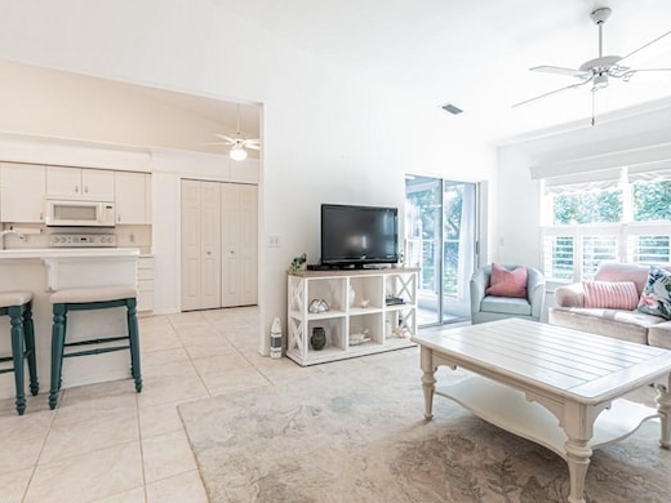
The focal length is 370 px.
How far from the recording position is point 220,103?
5.59m

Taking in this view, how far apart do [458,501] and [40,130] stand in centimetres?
671

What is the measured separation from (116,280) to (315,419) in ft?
6.54

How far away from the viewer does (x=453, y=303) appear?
5.34 meters

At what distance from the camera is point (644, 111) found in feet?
12.5

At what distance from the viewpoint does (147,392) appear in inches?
115

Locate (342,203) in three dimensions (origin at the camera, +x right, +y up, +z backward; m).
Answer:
(0.09, 0.53, -4.10)

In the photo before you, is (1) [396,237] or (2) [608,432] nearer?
(2) [608,432]

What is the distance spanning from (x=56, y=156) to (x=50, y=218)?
0.85m

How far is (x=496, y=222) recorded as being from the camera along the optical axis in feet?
17.9

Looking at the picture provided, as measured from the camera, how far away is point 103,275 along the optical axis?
123 inches

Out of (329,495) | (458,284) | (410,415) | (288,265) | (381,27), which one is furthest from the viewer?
(458,284)

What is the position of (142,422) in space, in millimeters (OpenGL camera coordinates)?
(-1202, -1073, -2452)

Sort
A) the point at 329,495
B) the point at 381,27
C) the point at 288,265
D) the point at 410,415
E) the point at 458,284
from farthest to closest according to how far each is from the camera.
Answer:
1. the point at 458,284
2. the point at 288,265
3. the point at 381,27
4. the point at 410,415
5. the point at 329,495

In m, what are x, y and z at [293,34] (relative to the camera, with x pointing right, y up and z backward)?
(-0.38, 2.06, -3.57)

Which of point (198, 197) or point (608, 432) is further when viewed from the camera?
point (198, 197)

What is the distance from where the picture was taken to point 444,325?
4867 millimetres

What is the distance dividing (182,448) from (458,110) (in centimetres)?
443

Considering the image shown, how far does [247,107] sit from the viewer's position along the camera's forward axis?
549cm

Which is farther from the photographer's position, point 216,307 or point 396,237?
point 216,307

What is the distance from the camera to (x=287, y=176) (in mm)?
3773

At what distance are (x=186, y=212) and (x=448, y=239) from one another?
3.99 metres

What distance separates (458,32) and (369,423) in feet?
10.4
